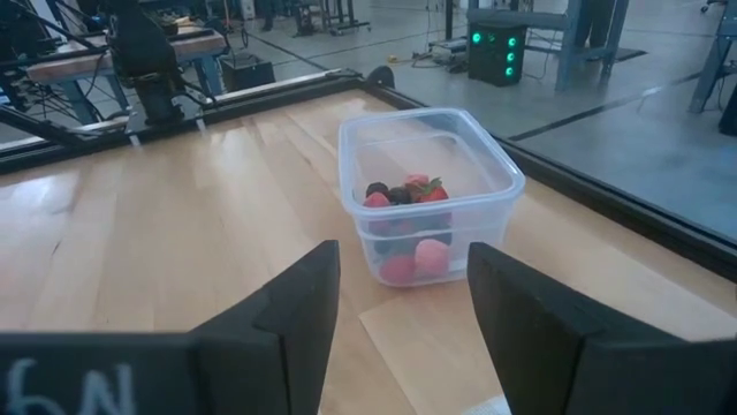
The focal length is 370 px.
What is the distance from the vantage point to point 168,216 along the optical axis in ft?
1.376

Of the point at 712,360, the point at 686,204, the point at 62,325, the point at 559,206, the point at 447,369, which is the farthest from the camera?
the point at 686,204

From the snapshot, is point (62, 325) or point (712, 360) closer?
point (712, 360)

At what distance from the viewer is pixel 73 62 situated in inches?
63.11

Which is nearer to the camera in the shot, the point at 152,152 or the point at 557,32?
the point at 152,152

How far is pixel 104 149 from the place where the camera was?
619mm

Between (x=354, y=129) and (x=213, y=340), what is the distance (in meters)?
0.339

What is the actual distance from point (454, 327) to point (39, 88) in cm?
214.1

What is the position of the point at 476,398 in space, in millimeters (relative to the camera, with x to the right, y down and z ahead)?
(63, 113, 219)

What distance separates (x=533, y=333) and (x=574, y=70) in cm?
431.2

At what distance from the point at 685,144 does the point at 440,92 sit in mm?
1916

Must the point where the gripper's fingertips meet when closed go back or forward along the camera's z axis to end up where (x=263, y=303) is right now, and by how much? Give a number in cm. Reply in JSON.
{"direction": "back", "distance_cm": 4.1}

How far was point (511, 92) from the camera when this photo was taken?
3.324 meters

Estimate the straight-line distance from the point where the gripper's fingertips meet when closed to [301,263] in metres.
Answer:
0.033

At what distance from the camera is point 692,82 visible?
10.152ft

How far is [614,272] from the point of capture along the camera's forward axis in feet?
0.957

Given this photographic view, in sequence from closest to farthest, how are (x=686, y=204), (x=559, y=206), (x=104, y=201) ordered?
1. (x=559, y=206)
2. (x=104, y=201)
3. (x=686, y=204)

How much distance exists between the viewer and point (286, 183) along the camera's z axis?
0.455 m

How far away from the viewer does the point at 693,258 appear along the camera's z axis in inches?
11.56

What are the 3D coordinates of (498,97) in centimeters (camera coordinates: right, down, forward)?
(113.6, -94.9, 327.6)

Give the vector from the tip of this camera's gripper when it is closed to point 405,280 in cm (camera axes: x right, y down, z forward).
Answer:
(1.8, 3.8, 17.7)

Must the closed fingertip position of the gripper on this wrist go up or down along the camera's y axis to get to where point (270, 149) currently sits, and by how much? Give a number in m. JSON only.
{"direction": "up", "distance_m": 0.102}

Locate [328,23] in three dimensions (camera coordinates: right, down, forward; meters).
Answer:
(-0.517, -2.401, 4.931)

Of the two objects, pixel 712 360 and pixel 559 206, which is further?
pixel 559 206

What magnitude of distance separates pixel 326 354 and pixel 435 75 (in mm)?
4225

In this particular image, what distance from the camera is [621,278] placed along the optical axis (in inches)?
11.28

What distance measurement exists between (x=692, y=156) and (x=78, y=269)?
9.247 feet
